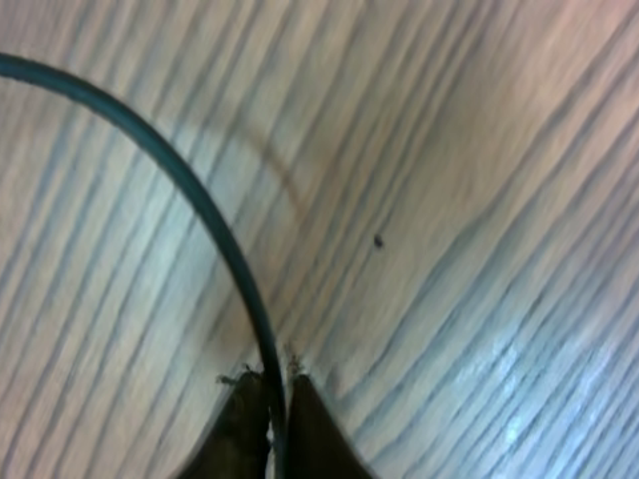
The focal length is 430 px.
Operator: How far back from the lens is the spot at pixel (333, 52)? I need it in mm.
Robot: 129 mm
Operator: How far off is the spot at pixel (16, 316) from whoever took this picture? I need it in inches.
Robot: 5.4 in
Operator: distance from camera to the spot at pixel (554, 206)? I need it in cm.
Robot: 13.7 cm
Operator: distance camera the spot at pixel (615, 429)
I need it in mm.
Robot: 148 mm
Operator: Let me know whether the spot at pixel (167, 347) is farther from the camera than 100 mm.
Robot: Yes
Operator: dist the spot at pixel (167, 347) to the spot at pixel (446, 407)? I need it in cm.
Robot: 9.4 cm
